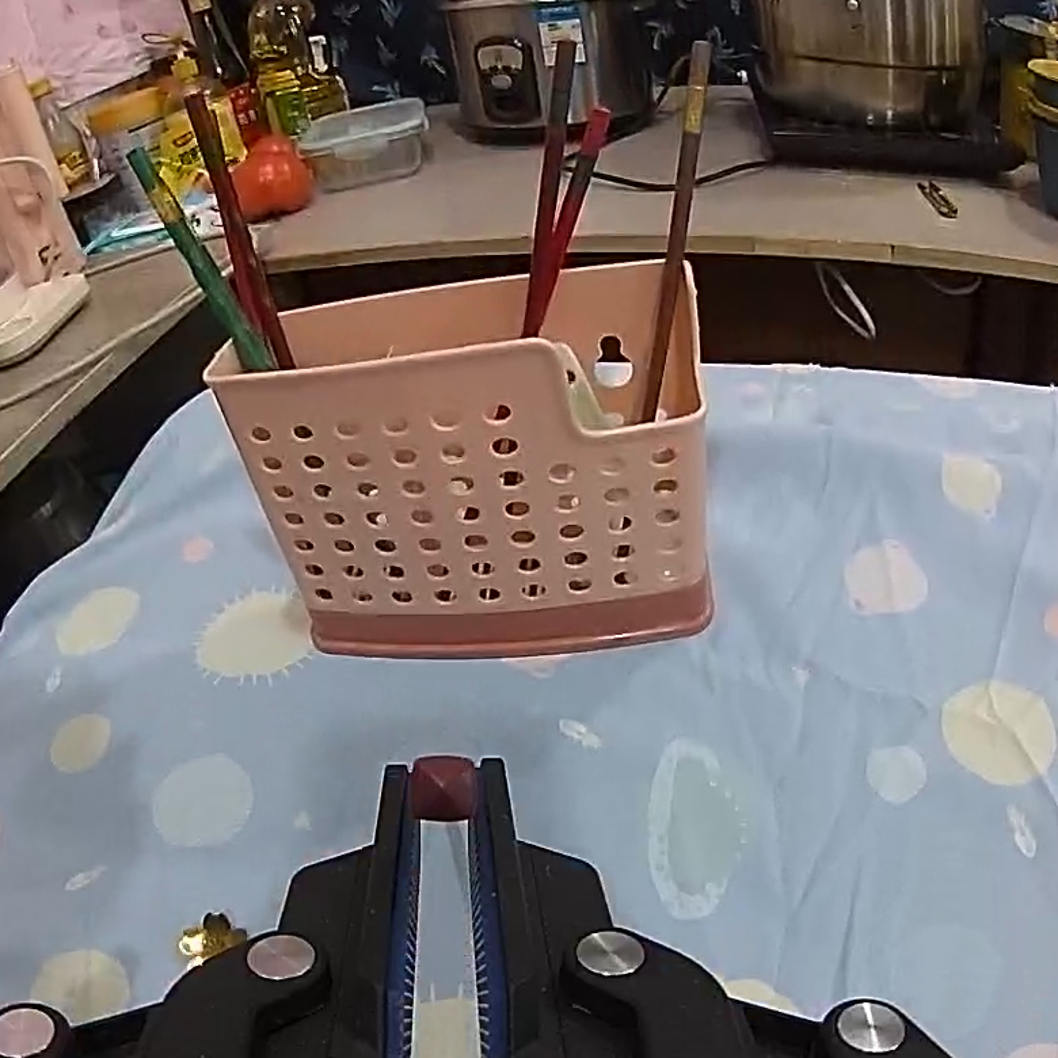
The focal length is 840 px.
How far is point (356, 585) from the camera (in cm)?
36.4
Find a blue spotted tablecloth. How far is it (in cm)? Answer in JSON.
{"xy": [1054, 761], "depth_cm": 25.7}
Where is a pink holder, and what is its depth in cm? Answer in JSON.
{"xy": [471, 490], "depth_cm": 31.6}
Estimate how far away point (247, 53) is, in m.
0.96
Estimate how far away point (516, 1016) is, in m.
0.07
